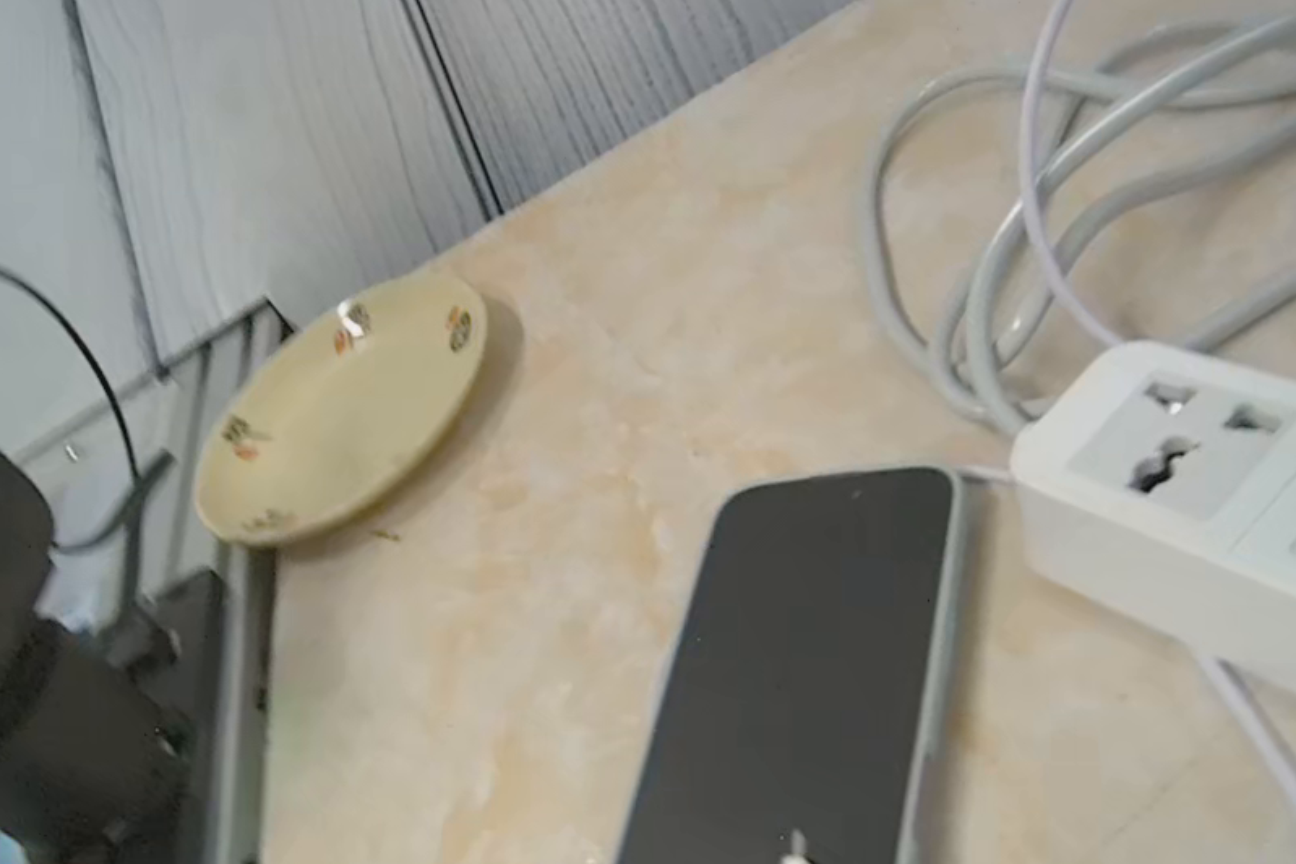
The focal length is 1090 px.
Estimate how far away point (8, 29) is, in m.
0.55
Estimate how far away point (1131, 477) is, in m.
0.23
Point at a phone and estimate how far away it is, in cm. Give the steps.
Location: (803, 692)
Edge pixels: (652, 720), (932, 756)
Apparent span = sqrt((932 - 652)**2 + (756 - 720)**2) = 282 px
Actual span ~ 7.1 cm
Depth = focal length * actual span / apparent span = 1090 * 7.1 / 282 = 27.4 cm
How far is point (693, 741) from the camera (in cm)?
27.6
